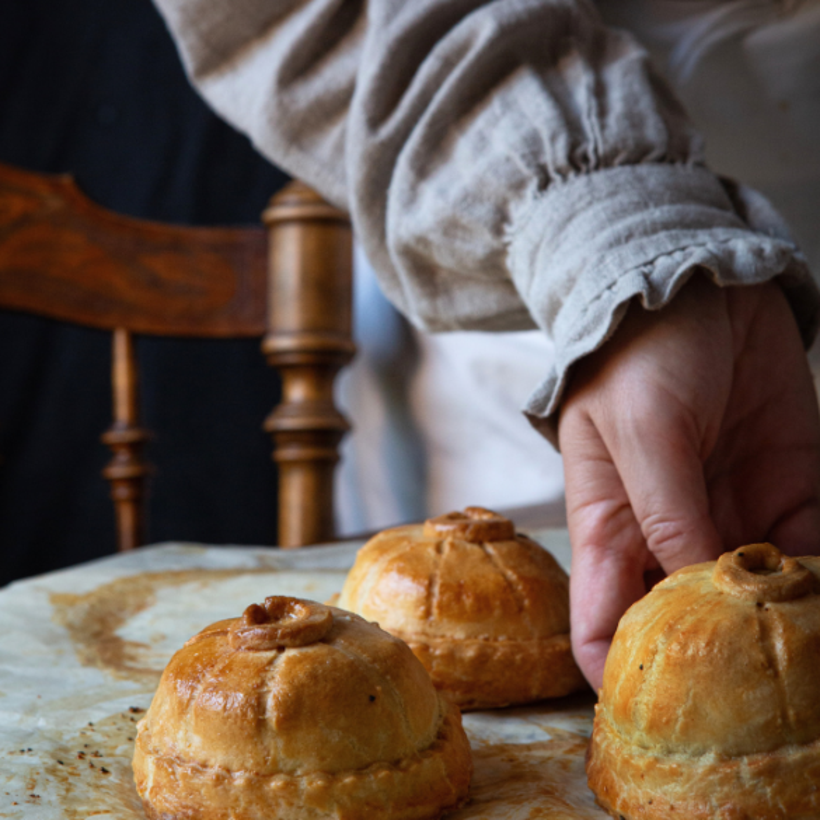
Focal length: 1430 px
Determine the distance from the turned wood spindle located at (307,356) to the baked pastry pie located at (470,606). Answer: 390 mm
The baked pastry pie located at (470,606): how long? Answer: 101 mm
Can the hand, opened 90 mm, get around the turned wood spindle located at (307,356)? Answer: yes
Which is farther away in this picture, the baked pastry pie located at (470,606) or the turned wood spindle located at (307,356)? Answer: the turned wood spindle
